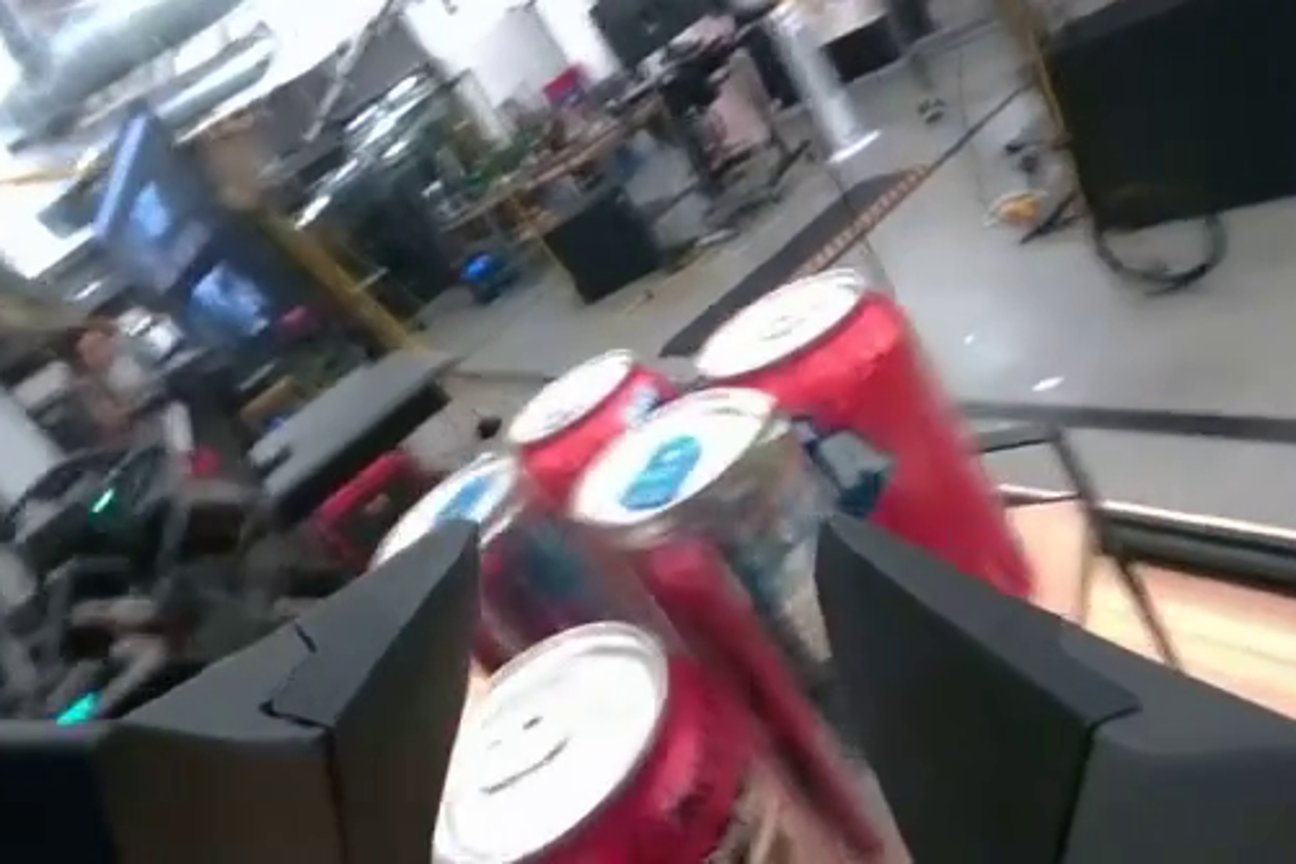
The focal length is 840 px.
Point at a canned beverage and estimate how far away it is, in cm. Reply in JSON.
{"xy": [611, 389], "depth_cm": 30.5}
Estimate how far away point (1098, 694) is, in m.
0.06
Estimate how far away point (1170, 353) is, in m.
1.92
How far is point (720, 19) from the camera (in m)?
4.29
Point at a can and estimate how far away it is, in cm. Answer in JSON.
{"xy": [818, 347], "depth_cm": 23.7}
